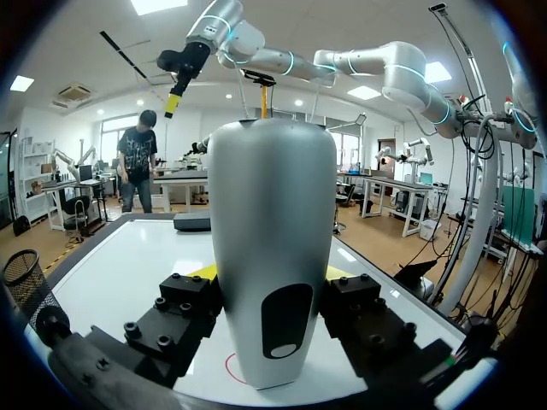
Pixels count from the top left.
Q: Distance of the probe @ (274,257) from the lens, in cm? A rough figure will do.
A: 7 centimetres
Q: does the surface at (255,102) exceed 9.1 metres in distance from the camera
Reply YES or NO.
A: NO
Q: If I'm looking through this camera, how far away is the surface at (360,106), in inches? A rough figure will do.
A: 153 inches
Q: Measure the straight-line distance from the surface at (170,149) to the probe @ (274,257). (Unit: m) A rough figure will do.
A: 5.46 metres
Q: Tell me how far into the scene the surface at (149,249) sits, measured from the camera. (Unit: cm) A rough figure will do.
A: 30 centimetres
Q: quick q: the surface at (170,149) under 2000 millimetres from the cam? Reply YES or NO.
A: NO
